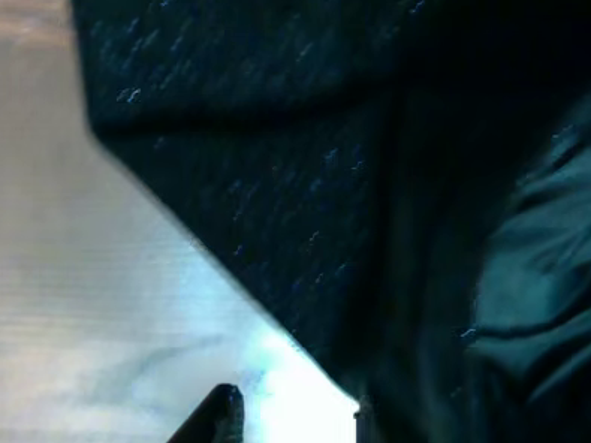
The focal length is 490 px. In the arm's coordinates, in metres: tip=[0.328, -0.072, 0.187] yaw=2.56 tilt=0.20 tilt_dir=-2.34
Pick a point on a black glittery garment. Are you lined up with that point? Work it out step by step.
Black glittery garment: at (299, 144)
Where the gripper would land: (273, 208)
Error right in the image ≈ 0.015 m
Error up in the image ≈ 0.036 m
Image right, in the arm's axes = (cos(yaw), sin(yaw)) = (cos(2.56), sin(2.56)) = (-0.836, 0.549)
Image up, in the arm's axes = (-sin(yaw), cos(yaw)) = (-0.549, -0.836)
Move = error right × image right + error up × image up = 0.015 × (-0.836, 0.549) + 0.036 × (-0.549, -0.836) = (-0.032, -0.022) m
Goal = tip + move = (0.328, -0.072) + (-0.032, -0.022) = (0.296, -0.094) m
Length of the move = √((-0.032)² + (-0.022)²) = 0.039 m
Lined up (within 0.02 m)? 0.039 ≥ 0.02, so no
